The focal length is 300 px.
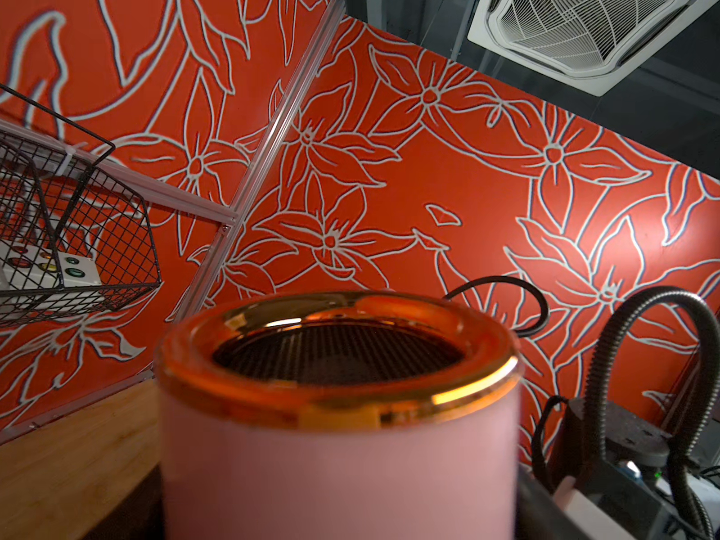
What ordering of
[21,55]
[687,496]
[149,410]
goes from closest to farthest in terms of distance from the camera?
[687,496]
[21,55]
[149,410]

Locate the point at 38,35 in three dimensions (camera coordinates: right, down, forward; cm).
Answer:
(-31.5, -21.4, 26.6)

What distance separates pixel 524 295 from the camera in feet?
2.259

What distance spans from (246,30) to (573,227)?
739mm

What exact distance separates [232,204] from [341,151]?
28.9 centimetres

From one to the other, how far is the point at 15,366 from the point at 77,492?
0.615 ft

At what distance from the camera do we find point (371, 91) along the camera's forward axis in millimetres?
715

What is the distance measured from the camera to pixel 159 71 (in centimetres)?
39.3

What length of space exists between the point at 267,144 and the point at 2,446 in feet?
2.182

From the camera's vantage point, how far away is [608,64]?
5.959ft

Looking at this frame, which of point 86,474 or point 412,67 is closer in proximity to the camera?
point 86,474

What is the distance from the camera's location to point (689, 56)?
2048mm

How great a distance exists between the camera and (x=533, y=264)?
0.687 meters

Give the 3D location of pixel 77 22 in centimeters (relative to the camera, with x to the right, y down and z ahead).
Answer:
(-29.6, -24.3, 28.8)

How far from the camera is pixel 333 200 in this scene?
72.0cm

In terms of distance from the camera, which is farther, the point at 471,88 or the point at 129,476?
the point at 471,88

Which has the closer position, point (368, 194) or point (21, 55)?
point (21, 55)

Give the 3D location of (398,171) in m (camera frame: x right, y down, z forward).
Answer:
(0.088, -0.217, 0.709)

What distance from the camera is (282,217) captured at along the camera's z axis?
2.392 feet

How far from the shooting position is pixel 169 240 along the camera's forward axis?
1.854 ft

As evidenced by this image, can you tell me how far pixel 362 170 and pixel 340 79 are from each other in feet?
0.715

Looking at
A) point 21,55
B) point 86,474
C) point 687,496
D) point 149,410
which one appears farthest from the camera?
point 149,410

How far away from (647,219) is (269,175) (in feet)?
2.726
